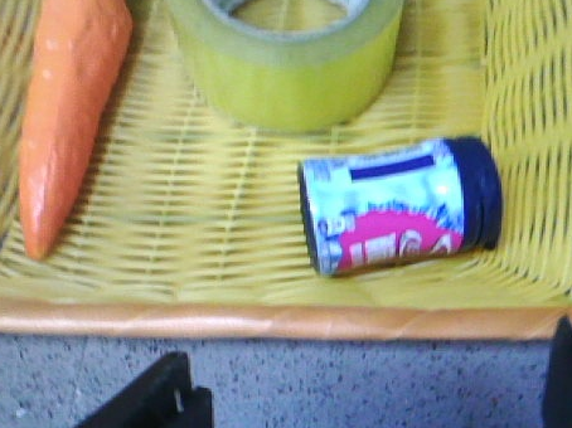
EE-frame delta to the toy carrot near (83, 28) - Left by 13.2 cm; up by 5.4 cm; forward by 20.0 cm.
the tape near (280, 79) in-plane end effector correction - Left by 3.9 cm; up by 3.5 cm.
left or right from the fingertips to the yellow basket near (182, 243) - Left.
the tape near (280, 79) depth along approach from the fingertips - 17.2 cm.
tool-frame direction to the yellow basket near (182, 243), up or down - Down.
